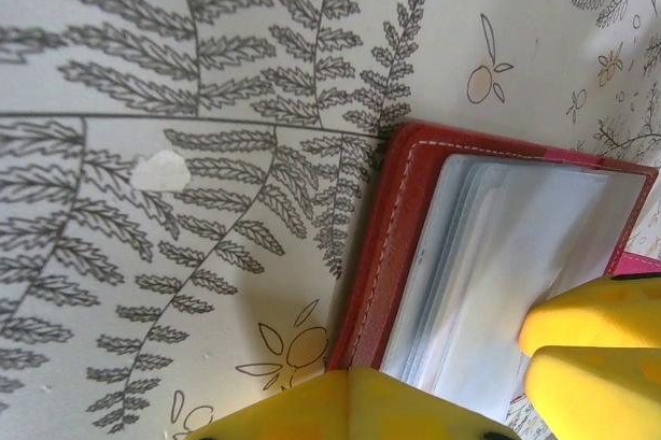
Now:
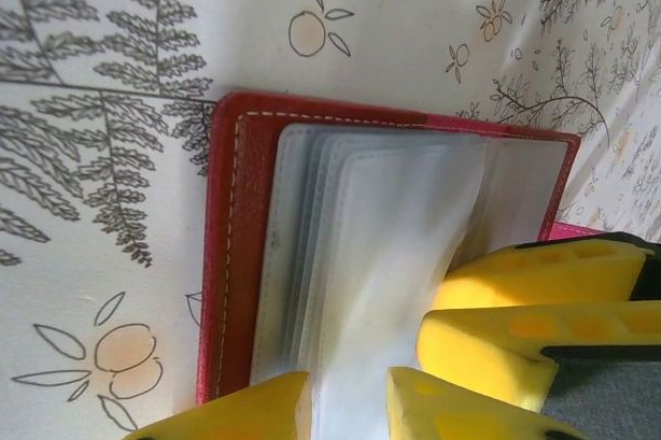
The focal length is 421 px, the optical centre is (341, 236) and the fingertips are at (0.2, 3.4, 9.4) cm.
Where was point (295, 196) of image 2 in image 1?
[445, 217]
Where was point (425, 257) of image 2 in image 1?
[521, 280]
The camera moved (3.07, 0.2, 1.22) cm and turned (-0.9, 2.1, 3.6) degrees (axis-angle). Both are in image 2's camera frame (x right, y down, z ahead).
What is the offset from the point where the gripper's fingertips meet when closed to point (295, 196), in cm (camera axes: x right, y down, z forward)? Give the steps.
In image 1: (445, 217)
Lens distortion: small
Without the rotation = (445, 217) rotated by (0.9, -2.1, -3.6) degrees = (427, 205)
Disparity in x = 427 - 295 = 132 px
Pixels from centre = 427 - 341 = 86 px
Depth = (focal length * move right - pixels from centre * move ahead) / disparity = (421 * 3.07 - 86 * 1.22) / 132 = (1292.47 - 104.92) / 132 = 1187.55 / 132 = 9.0 cm
Right of the camera = (x - centre x) * depth / focal length = (295 - 341) * 9.0 / 421 = -1.0 cm
Down from the camera = (y - centre y) * depth / focal length = (196 - 236) * 9.0 / 421 = -0.9 cm
Offset = (right, down, depth) - fingertips = (-1.0, -0.9, 9.0) - (0.2, 3.4, 9.4) = (-1.2, -4.3, -0.4) cm
Would the fingertips close on that exact spot? no
